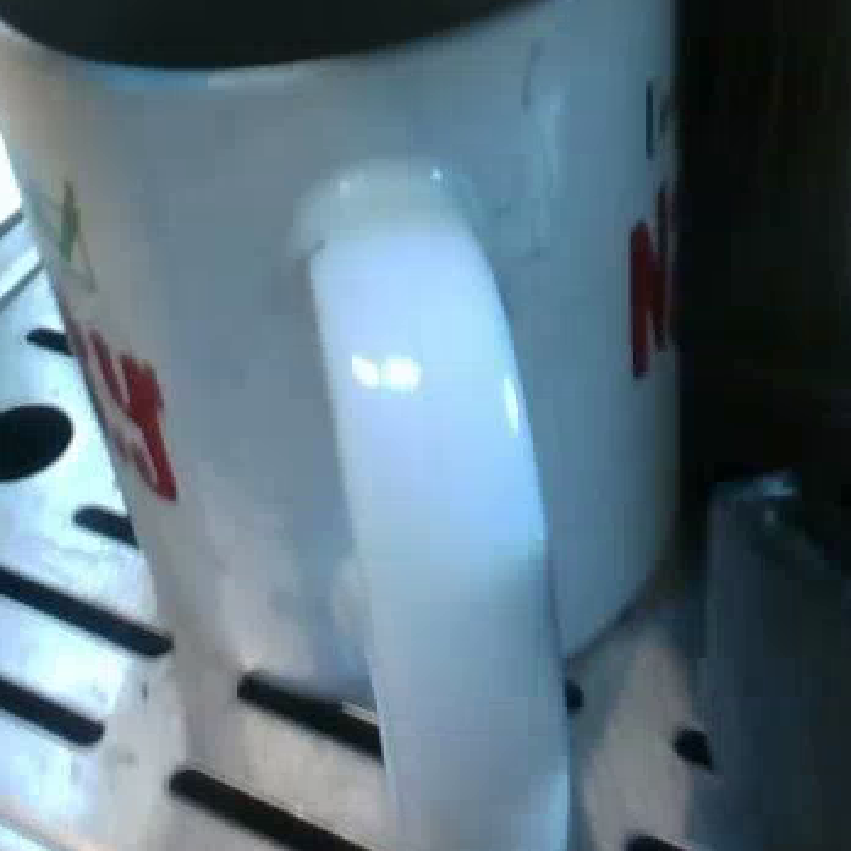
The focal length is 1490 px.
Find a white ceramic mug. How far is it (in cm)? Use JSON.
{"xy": [248, 143], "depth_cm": 14.0}
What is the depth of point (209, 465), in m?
0.172
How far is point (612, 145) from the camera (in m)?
0.155
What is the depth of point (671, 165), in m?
0.172
